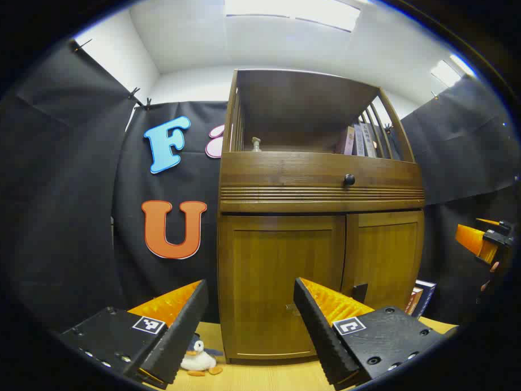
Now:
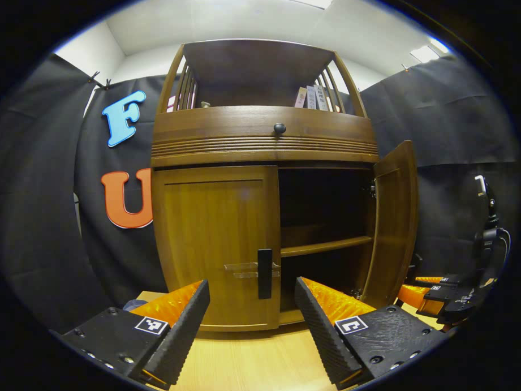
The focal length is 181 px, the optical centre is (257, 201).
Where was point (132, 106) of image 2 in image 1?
[176, 132]
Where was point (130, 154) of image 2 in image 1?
[174, 184]
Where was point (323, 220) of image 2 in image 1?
hidden
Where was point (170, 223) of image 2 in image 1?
[236, 266]
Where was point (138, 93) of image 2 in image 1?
[182, 119]
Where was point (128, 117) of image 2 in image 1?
[172, 144]
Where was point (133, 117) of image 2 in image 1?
[178, 144]
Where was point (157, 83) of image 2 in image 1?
[201, 110]
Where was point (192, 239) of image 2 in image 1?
[256, 284]
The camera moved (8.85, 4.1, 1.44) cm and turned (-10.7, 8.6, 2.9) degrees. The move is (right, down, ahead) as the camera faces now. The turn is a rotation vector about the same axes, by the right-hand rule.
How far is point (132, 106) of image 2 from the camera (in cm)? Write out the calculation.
Match in image 1: (176, 132)
Lens distortion: too large to triangulate
Depth ≈ 61.6 cm
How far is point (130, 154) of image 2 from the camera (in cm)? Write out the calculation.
Match in image 1: (174, 184)
Lens distortion: too large to triangulate
Depth ≈ 63.5 cm
